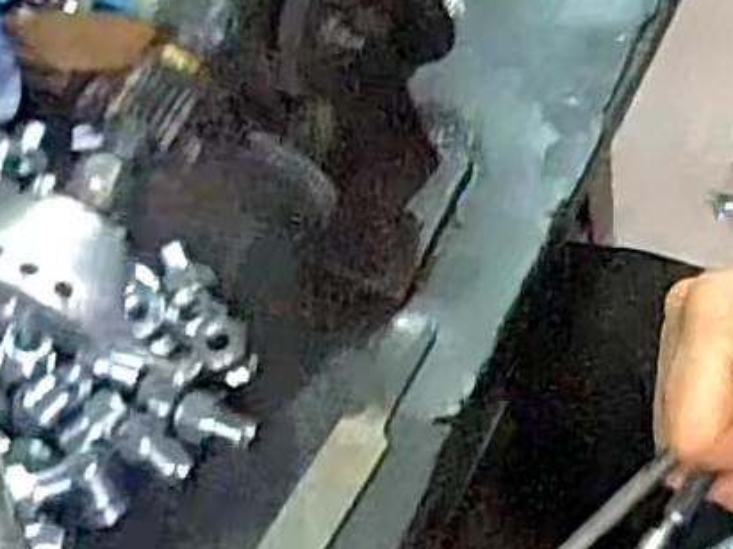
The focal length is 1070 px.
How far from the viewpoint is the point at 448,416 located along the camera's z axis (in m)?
0.47

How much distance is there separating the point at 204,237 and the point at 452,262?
11.0cm

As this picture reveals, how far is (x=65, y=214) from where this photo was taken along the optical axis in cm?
32.9

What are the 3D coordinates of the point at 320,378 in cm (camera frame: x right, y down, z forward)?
(-1.8, 4.5, 46.9)

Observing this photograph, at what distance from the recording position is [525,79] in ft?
1.79

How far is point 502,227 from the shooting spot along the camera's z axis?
504mm

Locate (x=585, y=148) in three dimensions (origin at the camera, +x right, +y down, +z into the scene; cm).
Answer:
(10.8, -6.2, 51.6)

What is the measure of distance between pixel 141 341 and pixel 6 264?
6.91 inches

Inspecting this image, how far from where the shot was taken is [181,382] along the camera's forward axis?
0.48 meters

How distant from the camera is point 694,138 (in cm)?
117.4

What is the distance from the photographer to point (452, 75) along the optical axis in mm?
544

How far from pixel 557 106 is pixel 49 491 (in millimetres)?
288

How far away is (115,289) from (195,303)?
0.525 ft

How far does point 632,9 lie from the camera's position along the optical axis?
56.6cm

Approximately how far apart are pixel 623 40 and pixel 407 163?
14.5 centimetres

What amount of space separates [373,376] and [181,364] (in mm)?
83

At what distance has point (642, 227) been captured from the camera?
1.17m

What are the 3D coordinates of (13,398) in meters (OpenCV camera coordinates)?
(-0.143, 0.053, 0.488)
